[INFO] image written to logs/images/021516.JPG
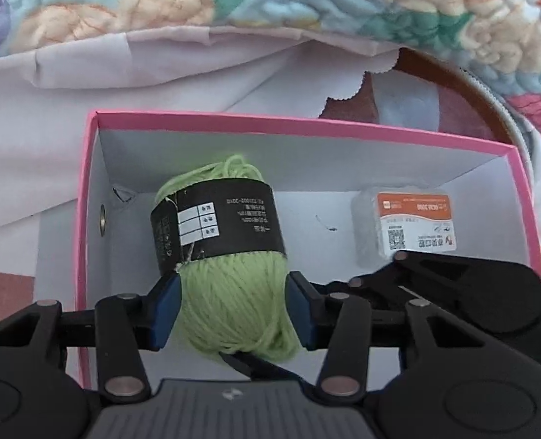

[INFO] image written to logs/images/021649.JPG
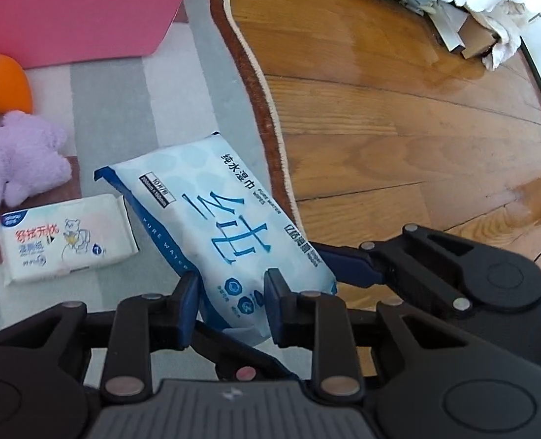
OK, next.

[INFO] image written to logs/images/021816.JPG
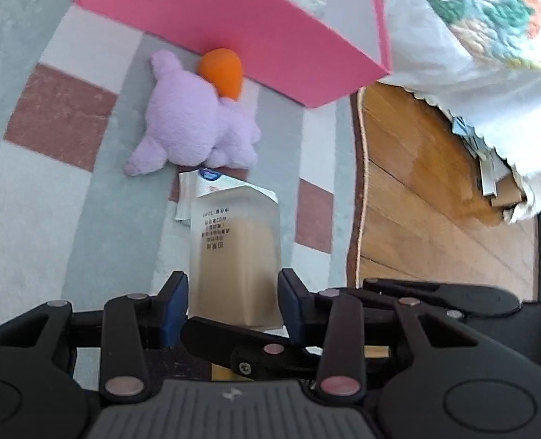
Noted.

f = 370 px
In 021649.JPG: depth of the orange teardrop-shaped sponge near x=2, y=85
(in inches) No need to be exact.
7 inches from the camera.

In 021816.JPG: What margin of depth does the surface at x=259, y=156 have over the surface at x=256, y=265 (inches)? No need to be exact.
7 inches behind.

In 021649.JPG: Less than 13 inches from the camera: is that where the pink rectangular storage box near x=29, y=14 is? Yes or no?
yes

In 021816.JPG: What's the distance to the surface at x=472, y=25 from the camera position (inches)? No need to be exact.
I'd estimate 15 inches.

